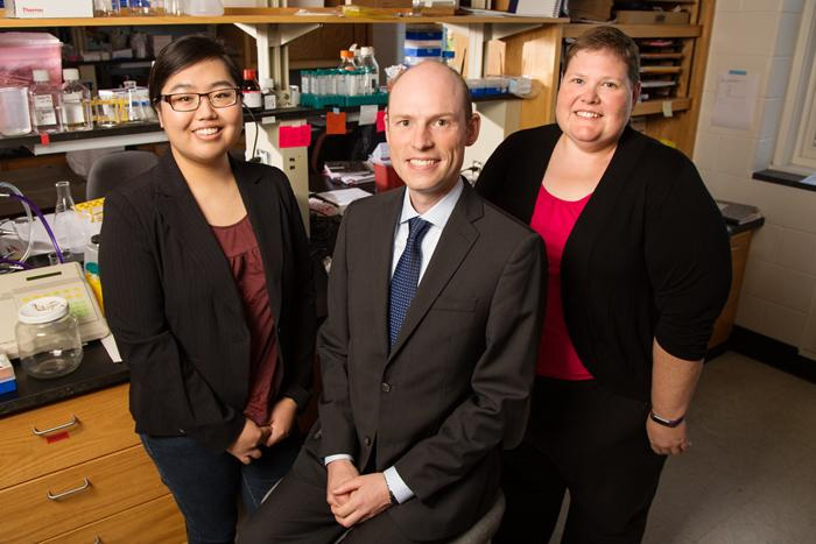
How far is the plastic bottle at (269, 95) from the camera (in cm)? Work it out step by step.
Edges: (265, 77), (271, 109)
Actual span ~ 10.3 cm
Apparent span = sqrt((271 - 265)**2 + (109 - 77)**2) = 33 px
Focal length ~ 700 px
Distance from the camera = focal length * actual span / apparent span = 700 * 10.3 / 33 = 218.5 cm
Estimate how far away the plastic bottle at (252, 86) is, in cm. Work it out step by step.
Edges: (251, 68), (253, 109)
Actual span ~ 12.2 cm
Apparent span = sqrt((253 - 251)**2 + (109 - 68)**2) = 41 px
Distance from the camera = focal length * actual span / apparent span = 700 * 12.2 / 41 = 208.3 cm
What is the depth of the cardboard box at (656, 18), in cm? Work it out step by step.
Edges: (614, 17), (689, 17)
Actual span ~ 33.3 cm
Apparent span = 689 - 614 = 75 px
Distance from the camera = focal length * actual span / apparent span = 700 * 33.3 / 75 = 310.8 cm
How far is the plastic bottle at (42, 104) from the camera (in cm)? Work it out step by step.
Edges: (43, 69), (45, 131)
Actual span ~ 16.5 cm
Apparent span = sqrt((45 - 43)**2 + (131 - 69)**2) = 62 px
Distance from the camera = focal length * actual span / apparent span = 700 * 16.5 / 62 = 186.3 cm
